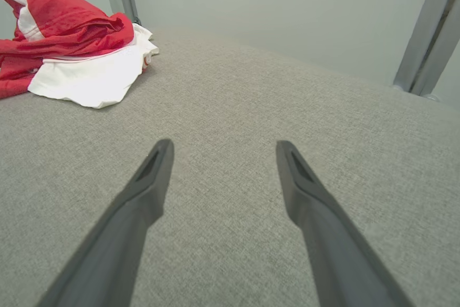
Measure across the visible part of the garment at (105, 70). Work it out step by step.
Actual size ≈ 17.0 cm
Edge pixels: (42, 95), (158, 50)
Apparent size = √((158 − 42)² + (95 − 50)²) = 124 px
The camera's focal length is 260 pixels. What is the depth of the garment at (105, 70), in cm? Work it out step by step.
Depth = focal length × actual size ÷ apparent size = 260 × 17.0 ÷ 124 = 35.6 cm
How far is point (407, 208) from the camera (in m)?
0.172
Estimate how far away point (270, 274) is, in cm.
14.8
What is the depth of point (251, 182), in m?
0.198
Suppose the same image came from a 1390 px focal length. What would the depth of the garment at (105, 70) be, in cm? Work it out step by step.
Depth = focal length × actual size ÷ apparent size = 1390 × 17.0 ÷ 124 = 190.6 cm
